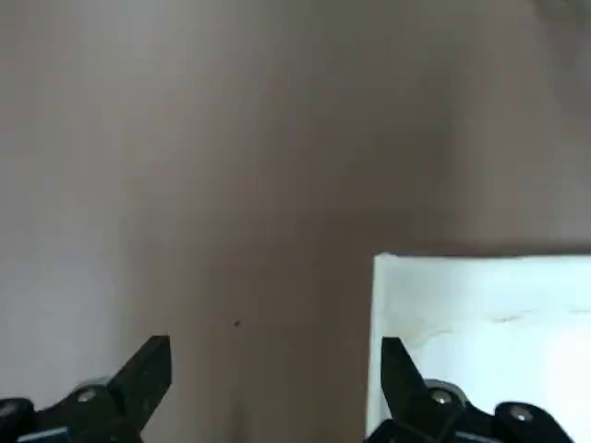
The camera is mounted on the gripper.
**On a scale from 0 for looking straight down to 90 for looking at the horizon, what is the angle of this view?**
11°

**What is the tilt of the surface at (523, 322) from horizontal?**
2°

